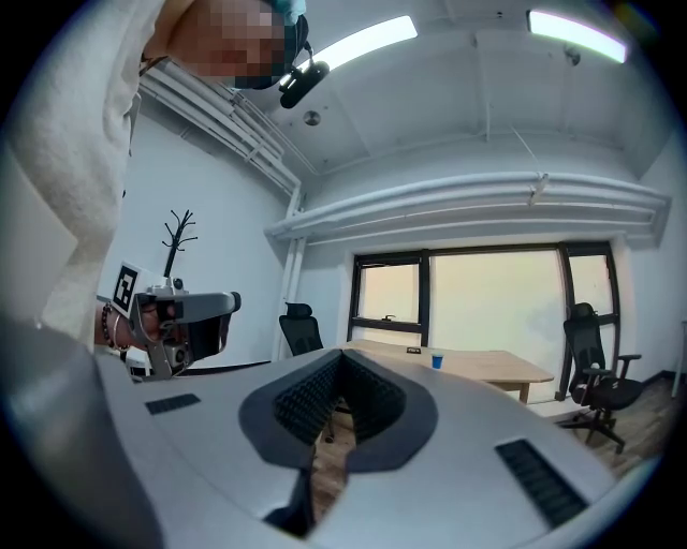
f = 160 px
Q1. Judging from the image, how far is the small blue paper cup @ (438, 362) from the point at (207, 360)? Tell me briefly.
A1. Close to 2.31 metres.

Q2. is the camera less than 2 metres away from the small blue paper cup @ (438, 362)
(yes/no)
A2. Yes

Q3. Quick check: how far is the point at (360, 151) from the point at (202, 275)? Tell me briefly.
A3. Approximately 2.63 metres.

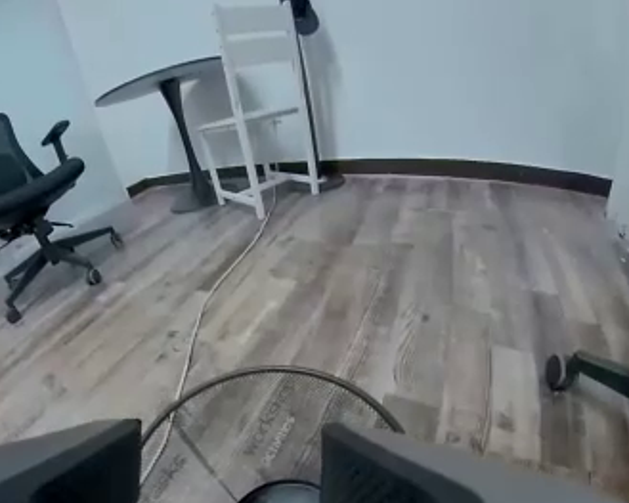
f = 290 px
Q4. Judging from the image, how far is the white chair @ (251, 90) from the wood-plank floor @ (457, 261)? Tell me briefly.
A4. Close to 1.40 metres.

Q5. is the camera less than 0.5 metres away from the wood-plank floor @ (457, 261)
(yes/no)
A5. No

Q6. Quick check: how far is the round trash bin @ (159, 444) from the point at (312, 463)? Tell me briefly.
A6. Approximately 0.28 metres.

